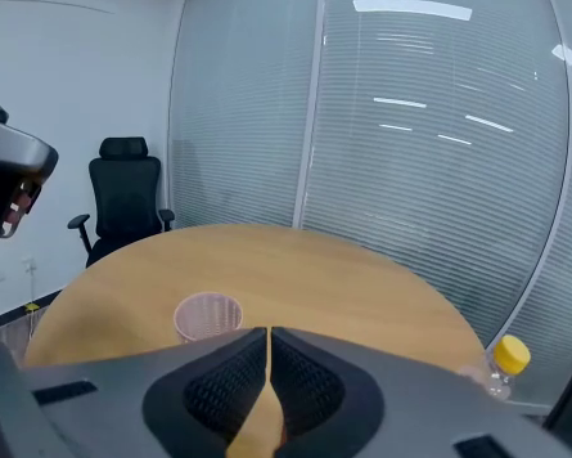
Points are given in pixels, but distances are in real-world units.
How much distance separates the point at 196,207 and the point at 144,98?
3.245ft

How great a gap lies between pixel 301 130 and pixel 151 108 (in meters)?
1.281

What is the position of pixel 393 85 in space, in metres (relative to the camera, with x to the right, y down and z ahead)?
(0.421, -0.542, 0.601)

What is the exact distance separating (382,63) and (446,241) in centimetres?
73.0

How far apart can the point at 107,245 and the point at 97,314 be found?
1.103 metres

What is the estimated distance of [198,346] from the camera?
73 millimetres

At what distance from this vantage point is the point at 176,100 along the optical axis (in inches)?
43.06

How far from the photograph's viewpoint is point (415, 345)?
0.313 m

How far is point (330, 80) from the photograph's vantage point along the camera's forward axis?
0.696 meters

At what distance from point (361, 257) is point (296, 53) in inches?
36.35

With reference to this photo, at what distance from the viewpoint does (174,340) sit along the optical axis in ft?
0.852

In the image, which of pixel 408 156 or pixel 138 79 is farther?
pixel 138 79

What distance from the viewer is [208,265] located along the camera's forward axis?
49.1 centimetres

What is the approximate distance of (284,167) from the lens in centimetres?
89.1

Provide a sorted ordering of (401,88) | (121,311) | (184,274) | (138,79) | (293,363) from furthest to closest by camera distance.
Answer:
(138,79) > (401,88) > (184,274) > (121,311) > (293,363)

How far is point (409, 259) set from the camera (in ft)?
2.421

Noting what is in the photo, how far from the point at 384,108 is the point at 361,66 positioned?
20.2cm

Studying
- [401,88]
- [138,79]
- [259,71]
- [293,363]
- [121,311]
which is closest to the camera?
[293,363]

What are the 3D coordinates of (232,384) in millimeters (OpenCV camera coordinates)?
(-22, 66, 67)

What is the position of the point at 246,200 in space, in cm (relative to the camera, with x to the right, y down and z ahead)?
(-21.6, -15.8, 103.5)

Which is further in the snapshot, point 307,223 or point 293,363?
point 307,223

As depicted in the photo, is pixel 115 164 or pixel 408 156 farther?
pixel 115 164

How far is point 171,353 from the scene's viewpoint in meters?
0.064
